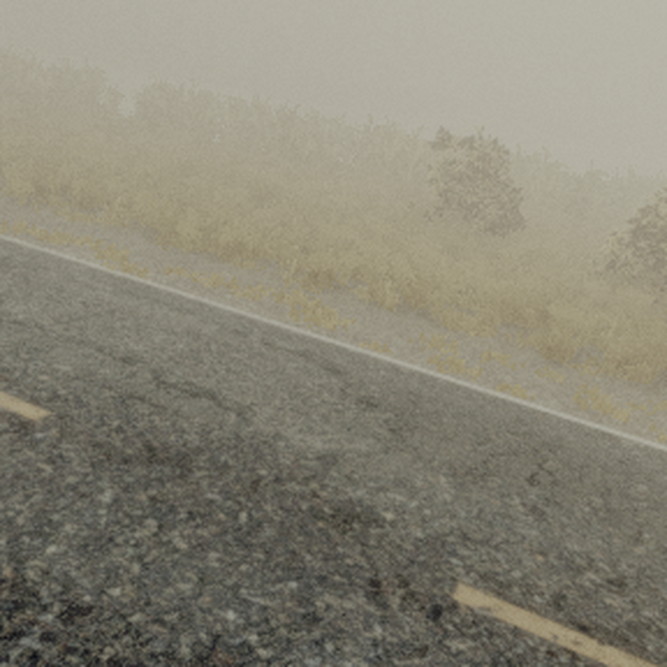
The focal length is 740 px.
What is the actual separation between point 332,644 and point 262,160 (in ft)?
58.0

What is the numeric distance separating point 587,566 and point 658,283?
935 centimetres

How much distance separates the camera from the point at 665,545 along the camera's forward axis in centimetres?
560

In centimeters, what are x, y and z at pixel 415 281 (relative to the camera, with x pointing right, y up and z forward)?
(131, 83, 1147)

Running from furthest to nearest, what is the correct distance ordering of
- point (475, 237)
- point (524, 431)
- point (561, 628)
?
point (475, 237) > point (524, 431) > point (561, 628)

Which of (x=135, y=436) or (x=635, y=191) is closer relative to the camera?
(x=135, y=436)

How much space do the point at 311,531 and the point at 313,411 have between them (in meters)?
1.87

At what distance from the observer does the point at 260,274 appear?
1159 cm

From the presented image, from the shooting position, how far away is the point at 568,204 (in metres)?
21.0

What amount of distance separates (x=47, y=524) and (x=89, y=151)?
13.7m

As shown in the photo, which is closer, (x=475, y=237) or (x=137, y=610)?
(x=137, y=610)

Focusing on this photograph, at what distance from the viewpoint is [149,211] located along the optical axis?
13178 mm

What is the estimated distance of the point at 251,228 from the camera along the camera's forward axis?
13.7 m

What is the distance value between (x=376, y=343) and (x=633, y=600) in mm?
4766

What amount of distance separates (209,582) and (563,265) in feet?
38.9

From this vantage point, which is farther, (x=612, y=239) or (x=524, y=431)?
(x=612, y=239)

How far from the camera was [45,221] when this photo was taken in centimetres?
1256

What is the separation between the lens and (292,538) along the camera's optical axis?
502 centimetres

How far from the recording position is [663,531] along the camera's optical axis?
580cm

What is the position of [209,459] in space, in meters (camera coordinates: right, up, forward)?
(-0.94, -0.96, 5.80)

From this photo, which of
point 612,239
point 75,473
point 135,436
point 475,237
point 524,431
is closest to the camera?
point 75,473
